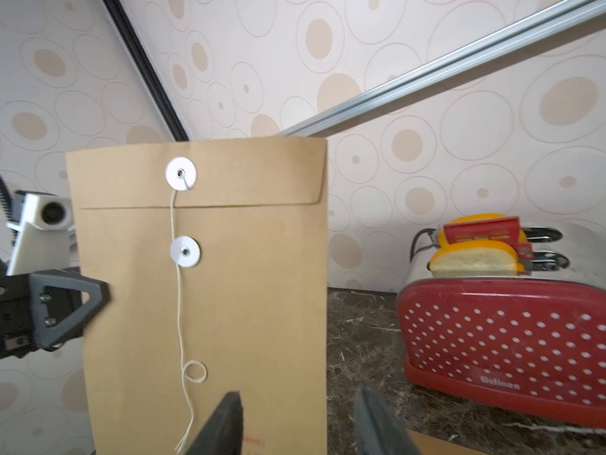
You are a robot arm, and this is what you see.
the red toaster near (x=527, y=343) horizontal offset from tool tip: 26.7 cm right.
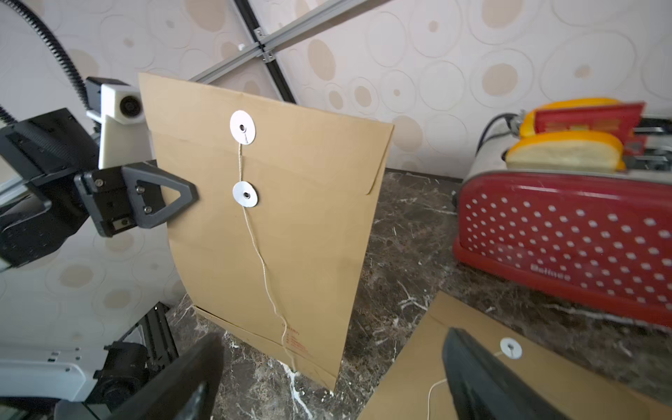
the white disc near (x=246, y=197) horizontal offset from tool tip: 8.6 cm left.
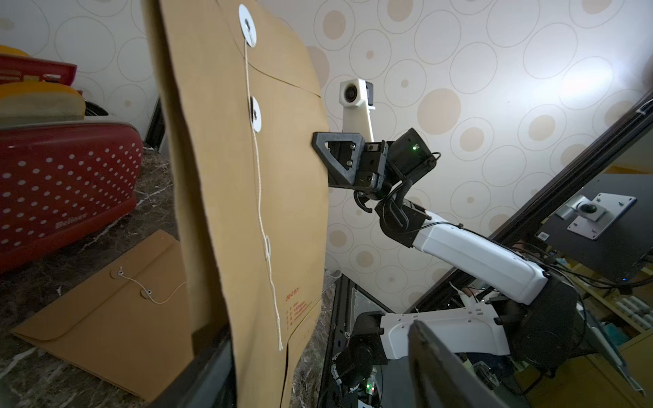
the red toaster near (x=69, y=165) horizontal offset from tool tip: 33.7 cm left.
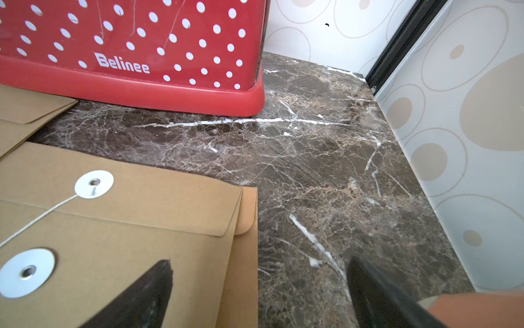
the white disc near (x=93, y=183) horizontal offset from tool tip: 14.0 cm left.
